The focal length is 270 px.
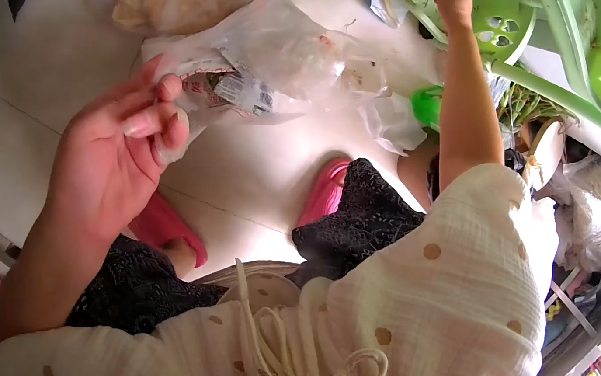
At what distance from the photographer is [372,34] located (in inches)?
17.55

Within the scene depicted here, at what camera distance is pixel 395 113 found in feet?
1.784

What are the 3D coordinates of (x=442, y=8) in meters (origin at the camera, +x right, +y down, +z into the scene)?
(0.204, -0.263, 0.286)

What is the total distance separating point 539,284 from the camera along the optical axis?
12.98 inches

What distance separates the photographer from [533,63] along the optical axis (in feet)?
1.195

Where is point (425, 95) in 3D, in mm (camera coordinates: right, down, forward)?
(264, -198, 504)

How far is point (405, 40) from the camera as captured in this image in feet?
1.502

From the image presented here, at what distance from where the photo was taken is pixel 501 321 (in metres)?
0.125

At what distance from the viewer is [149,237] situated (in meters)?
0.495

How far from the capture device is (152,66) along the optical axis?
15.7 cm

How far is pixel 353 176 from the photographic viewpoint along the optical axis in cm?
35.3

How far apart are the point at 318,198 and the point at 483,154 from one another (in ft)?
1.322

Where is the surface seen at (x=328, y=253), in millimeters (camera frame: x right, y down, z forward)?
(29, 69, 275)

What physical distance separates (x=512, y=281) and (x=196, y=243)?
1.944 ft

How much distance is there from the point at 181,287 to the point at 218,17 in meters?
0.387
